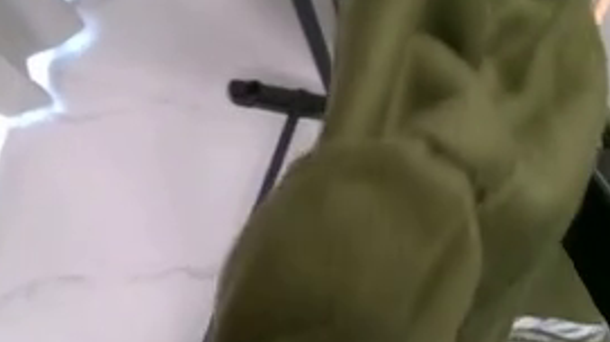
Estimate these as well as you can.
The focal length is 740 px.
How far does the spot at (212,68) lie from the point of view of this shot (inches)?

Somewhere near 52.4 in.

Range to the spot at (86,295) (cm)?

Roughly 120.8 cm.

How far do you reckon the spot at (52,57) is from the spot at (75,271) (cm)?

approx 45.3 cm

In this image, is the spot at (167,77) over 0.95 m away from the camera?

yes

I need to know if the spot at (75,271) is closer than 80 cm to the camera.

no

